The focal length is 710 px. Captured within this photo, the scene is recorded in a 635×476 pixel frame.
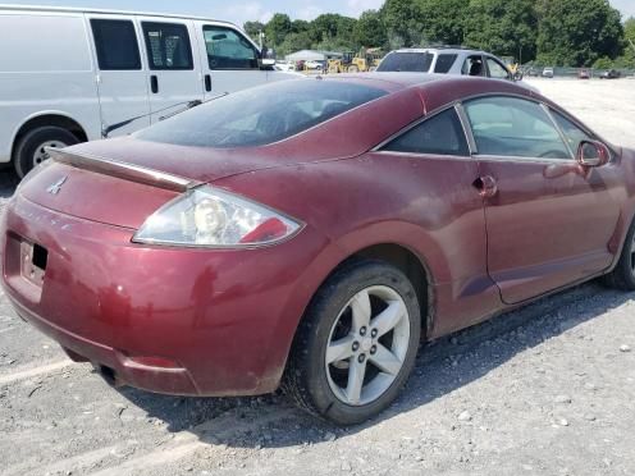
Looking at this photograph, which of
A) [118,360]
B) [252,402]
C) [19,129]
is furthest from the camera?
[19,129]

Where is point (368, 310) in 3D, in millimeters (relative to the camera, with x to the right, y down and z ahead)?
(221, 317, 3082)

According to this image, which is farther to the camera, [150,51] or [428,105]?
[150,51]

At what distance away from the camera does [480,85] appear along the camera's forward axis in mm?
3888

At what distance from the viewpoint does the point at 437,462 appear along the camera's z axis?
2.90 m

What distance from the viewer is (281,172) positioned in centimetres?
289

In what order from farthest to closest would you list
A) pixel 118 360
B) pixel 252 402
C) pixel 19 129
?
pixel 19 129 → pixel 252 402 → pixel 118 360

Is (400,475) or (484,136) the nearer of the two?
(400,475)

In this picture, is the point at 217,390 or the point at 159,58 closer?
the point at 217,390

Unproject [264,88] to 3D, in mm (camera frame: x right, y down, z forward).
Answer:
(-304, -852, 4078)

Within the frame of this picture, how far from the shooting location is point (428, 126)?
3.51m

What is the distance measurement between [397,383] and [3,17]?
689 centimetres

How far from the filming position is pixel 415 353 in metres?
3.36

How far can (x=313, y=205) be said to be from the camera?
9.28ft

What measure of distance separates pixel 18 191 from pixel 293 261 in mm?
1488

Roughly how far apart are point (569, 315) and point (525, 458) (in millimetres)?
1881

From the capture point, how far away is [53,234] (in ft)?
9.26

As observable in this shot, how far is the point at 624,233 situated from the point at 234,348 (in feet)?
10.4

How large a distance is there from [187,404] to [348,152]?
1399 millimetres

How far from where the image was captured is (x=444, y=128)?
3572 mm

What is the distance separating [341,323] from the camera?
3090mm

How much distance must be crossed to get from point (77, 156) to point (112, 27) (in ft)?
21.2

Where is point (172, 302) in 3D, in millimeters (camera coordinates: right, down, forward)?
(-525, 234, 2548)
